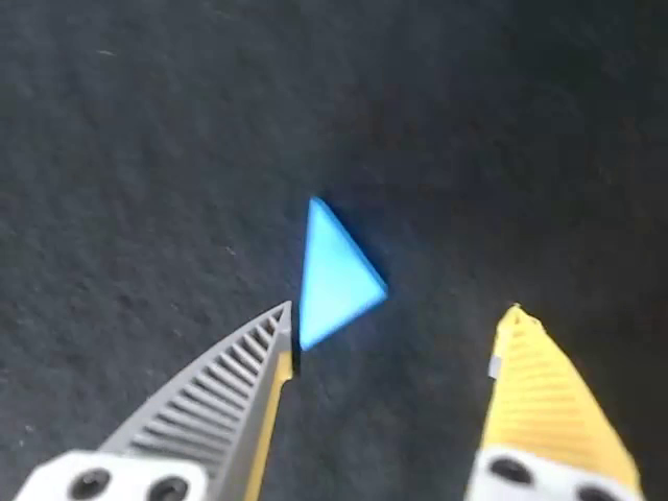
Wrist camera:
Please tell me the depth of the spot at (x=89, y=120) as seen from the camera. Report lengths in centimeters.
15.0 cm.

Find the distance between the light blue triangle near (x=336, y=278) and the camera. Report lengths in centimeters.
14.4 cm.

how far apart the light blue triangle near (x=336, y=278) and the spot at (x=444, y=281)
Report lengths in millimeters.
35 mm.

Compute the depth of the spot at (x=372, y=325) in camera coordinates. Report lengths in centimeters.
15.7 cm.

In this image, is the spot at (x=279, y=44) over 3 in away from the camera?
Yes.

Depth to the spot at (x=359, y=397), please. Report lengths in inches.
6.4 in.

